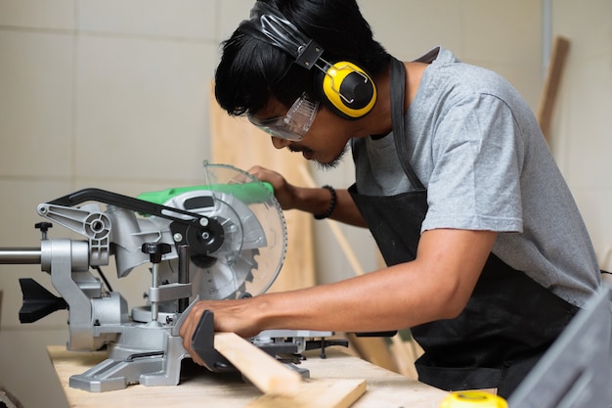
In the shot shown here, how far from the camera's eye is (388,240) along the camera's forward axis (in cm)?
181

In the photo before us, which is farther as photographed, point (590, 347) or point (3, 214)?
point (3, 214)

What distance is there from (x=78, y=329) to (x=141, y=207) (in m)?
0.32

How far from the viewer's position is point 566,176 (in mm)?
3211

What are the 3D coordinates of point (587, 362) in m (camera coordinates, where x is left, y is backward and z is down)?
(-0.34, -0.84, 0.19)

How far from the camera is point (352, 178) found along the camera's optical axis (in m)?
3.06

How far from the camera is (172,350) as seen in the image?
56.9 inches

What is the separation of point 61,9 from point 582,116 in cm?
228

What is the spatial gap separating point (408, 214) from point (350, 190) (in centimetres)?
34

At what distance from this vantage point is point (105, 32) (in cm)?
281

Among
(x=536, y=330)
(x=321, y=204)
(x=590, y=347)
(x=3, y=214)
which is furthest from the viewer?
(x=3, y=214)

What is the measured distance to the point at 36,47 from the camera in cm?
274

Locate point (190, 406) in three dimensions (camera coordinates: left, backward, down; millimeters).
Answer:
(211, -1271, 368)

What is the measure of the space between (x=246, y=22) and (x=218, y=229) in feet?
1.65

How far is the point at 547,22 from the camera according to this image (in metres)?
3.35

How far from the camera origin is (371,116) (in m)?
1.64

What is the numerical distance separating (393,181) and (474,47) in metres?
1.75

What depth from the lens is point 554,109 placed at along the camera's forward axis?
3285 millimetres

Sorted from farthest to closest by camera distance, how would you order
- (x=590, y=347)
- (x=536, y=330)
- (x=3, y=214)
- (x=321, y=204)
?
(x=3, y=214)
(x=321, y=204)
(x=536, y=330)
(x=590, y=347)

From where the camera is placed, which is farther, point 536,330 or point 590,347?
point 536,330

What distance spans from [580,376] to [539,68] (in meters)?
2.75

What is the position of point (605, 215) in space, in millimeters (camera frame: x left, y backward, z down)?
(-1264, -2945, 49)

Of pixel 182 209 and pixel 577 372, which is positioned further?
pixel 182 209
